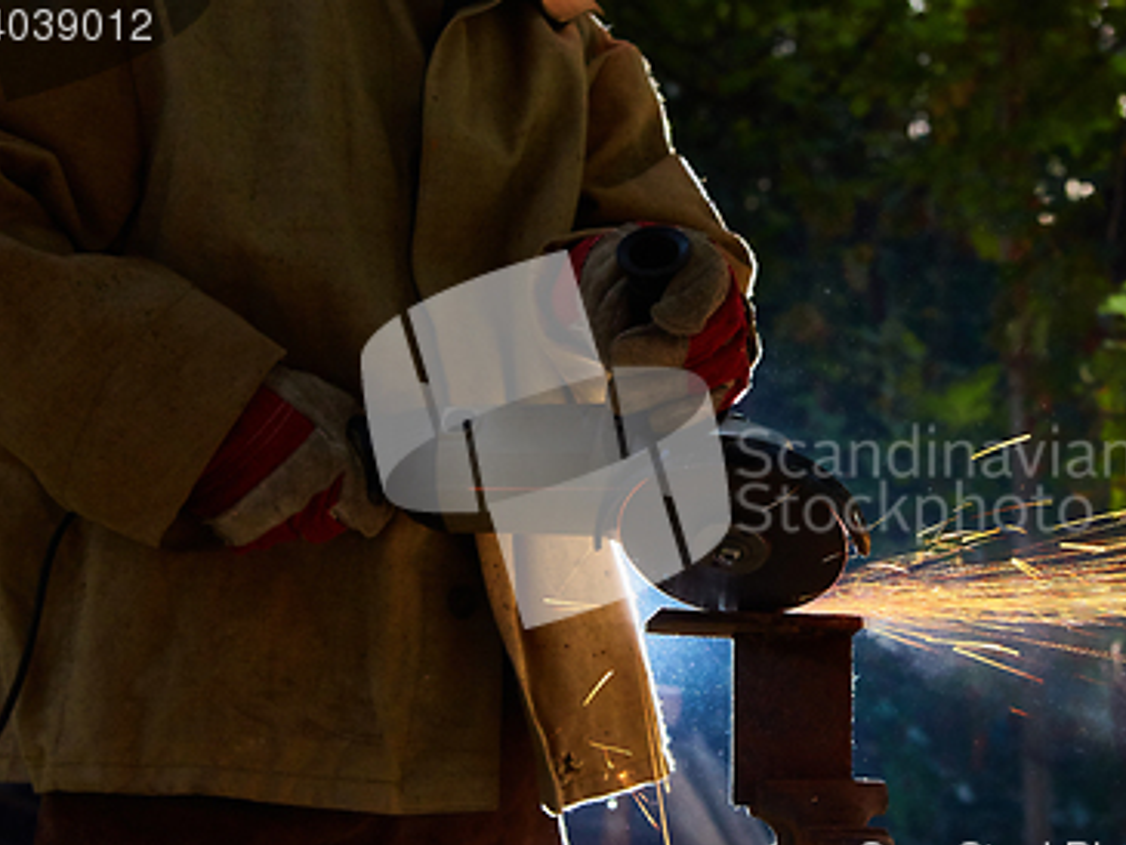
Prompt: Is the cutting disc's width under 200 mm? (yes/no)
Response: yes

Prompt: What's the minimum gripper opening that fits around the red and white glove located at 288,470 in millimetres? No need to be exact.
Response: 118 mm

Prompt: Work out how long the angle grinder is. Report lengths in millimetres. No need to be exact.
Response: 362 mm

